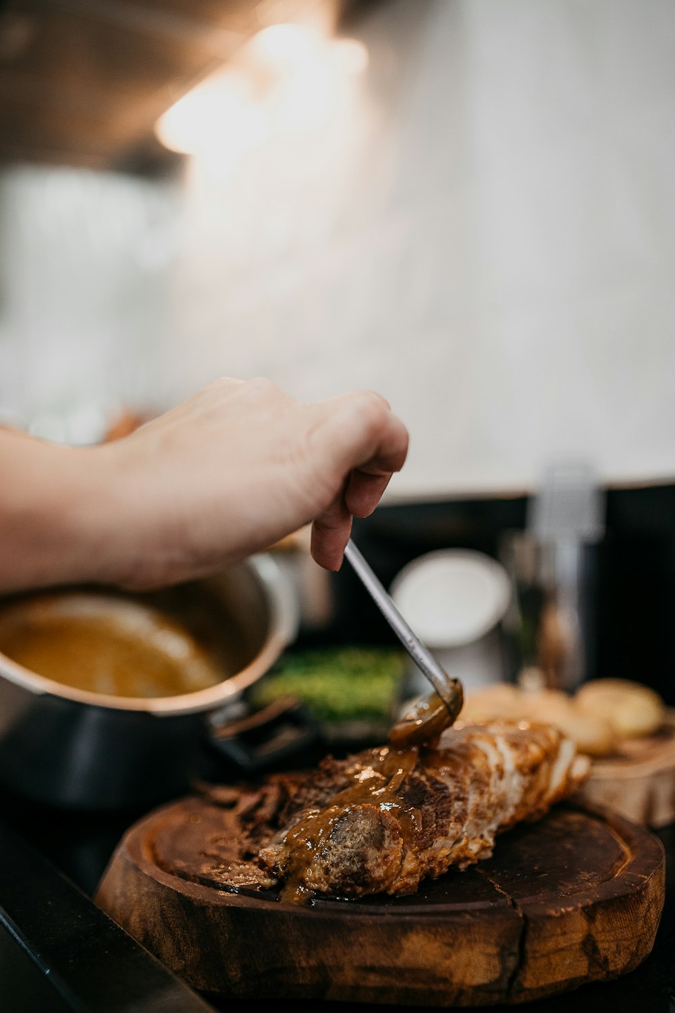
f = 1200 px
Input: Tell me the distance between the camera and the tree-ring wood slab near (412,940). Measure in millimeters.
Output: The camera is 580 mm from the tree-ring wood slab near (412,940).
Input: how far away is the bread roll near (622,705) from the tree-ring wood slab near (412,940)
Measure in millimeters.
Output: About 384 mm, straight-line.
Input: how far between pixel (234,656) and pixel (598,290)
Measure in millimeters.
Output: Looks like 481 mm.
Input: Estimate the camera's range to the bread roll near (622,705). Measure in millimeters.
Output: The camera is 914 mm from the bread roll near (622,705).
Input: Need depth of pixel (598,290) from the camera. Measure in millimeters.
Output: Approximately 1127 mm.
